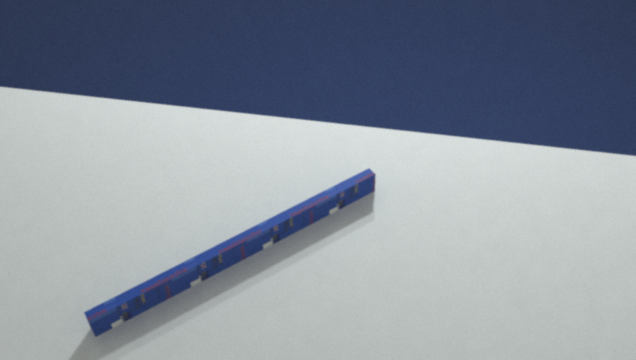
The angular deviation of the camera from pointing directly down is 45°.
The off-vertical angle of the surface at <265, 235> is 1°.
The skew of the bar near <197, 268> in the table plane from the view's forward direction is 57°.
